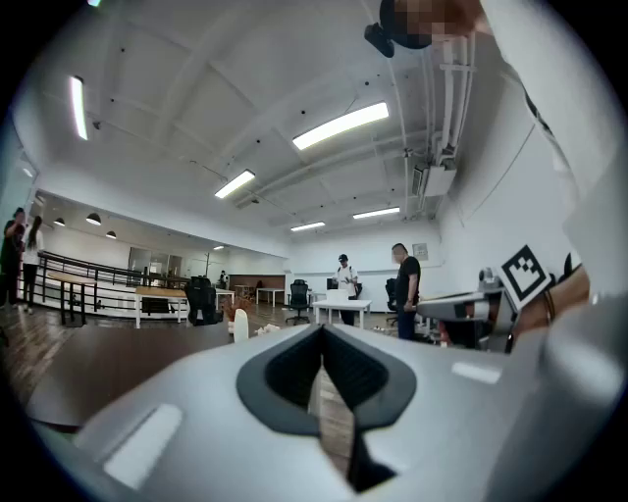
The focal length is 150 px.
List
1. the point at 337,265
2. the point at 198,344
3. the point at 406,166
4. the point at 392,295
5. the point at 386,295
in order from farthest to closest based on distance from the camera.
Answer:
the point at 337,265 > the point at 386,295 > the point at 392,295 > the point at 406,166 > the point at 198,344

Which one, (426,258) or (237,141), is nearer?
(237,141)

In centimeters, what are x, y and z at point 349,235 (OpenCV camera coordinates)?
(115.6, -51.6, 508.8)

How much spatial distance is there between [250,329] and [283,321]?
119.77 inches

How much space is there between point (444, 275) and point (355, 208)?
3.26 meters

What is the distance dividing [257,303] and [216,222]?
12.535 ft

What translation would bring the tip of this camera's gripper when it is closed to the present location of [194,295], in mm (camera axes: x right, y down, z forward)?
(-1781, 605, 1623)

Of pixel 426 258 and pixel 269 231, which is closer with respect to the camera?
pixel 426 258

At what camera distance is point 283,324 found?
3362 mm

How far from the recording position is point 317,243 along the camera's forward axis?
5.62 metres

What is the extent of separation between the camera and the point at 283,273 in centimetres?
611.2

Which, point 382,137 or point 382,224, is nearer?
point 382,137

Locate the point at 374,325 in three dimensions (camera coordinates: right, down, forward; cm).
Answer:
(138.4, 180.5, 320.5)

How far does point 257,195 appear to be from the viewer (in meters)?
3.08

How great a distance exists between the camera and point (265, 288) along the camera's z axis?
594.0 centimetres

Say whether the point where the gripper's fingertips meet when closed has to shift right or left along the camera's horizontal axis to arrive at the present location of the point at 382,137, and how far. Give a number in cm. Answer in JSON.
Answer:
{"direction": "right", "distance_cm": 113.9}

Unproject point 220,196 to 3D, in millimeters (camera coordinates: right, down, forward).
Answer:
(-2022, -1132, 2666)

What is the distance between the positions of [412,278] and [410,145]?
2296mm

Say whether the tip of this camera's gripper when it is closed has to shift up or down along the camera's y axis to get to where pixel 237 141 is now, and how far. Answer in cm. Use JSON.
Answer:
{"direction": "up", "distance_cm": 213.8}

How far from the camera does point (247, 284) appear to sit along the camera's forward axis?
20.451 ft

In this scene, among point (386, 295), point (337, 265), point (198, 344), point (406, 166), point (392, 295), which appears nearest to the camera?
point (198, 344)

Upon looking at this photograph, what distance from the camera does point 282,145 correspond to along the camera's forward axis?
243.3 centimetres

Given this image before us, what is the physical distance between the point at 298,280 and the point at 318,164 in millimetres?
3010

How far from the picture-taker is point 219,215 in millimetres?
3695

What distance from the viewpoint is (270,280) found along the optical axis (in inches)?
254.14

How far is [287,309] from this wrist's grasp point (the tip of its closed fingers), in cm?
547.5

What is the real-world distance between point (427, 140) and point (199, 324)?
4505 mm
